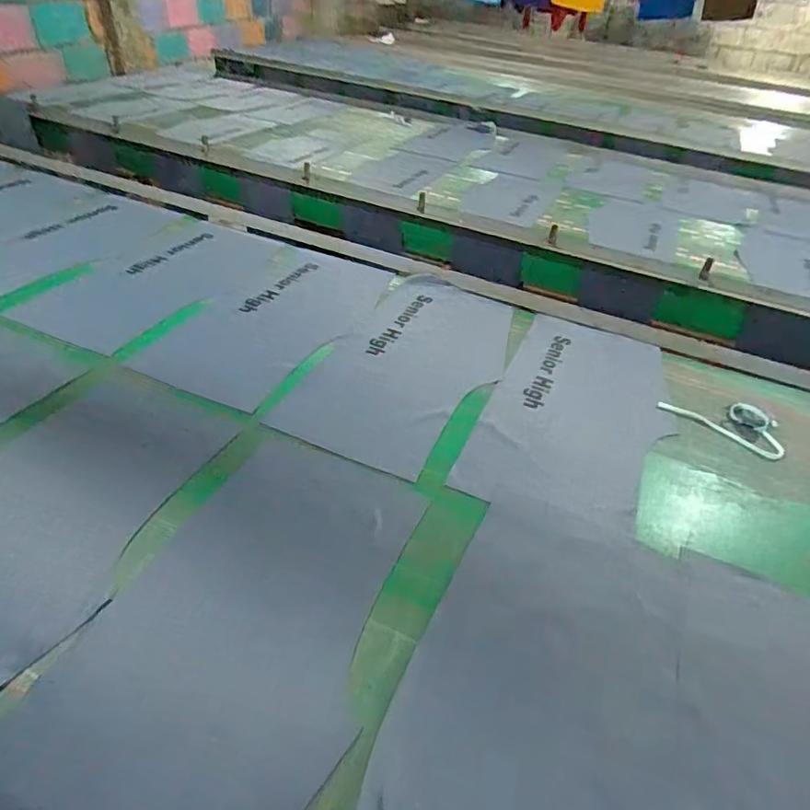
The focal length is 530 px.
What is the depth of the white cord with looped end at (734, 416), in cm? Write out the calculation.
Endpoints: (660, 401), (781, 459)
Actual span: about 25.5 cm
Span in pixels = sqrt((781 - 660)^2 + (459 - 401)^2) = 134 px
Distance = focal length * actual span / span in pixels = 530 * 25.5 / 134 = 100.9 cm
